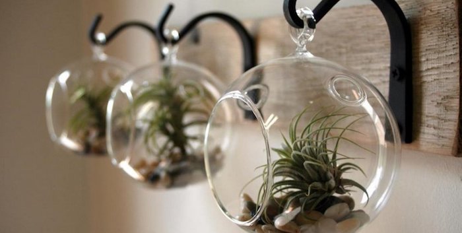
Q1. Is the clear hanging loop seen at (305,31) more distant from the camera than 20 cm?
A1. Yep

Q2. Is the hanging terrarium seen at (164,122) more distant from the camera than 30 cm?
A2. Yep

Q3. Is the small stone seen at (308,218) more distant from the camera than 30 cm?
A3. Yep

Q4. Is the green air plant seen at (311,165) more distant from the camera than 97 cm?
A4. Nope

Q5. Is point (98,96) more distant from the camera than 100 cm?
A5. Nope

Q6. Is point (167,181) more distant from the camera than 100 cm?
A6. Nope

